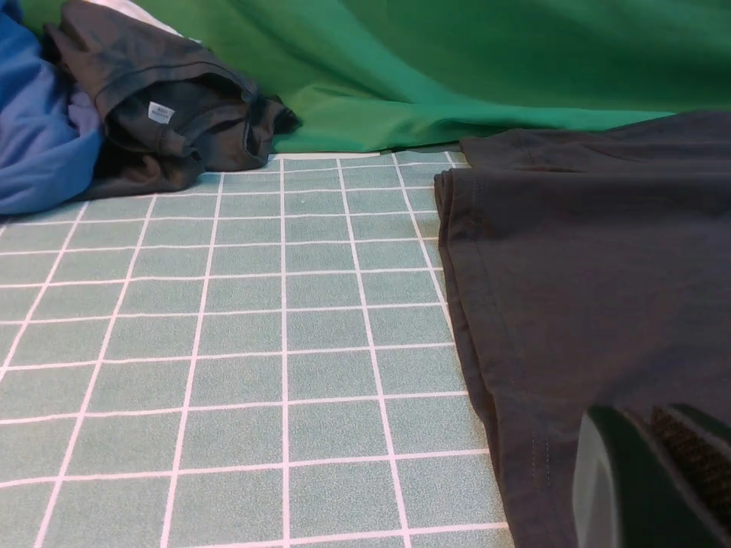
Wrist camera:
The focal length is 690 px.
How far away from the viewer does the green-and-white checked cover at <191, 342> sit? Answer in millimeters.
Roughly 367 millimeters.
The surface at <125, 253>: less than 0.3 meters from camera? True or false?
False.
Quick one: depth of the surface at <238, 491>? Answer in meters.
Roughly 0.285 meters.
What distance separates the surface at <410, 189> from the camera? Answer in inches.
Roughly 20.6 inches.
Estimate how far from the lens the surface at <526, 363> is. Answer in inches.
Roughly 13.9 inches.
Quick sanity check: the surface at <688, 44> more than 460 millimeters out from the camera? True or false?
True.
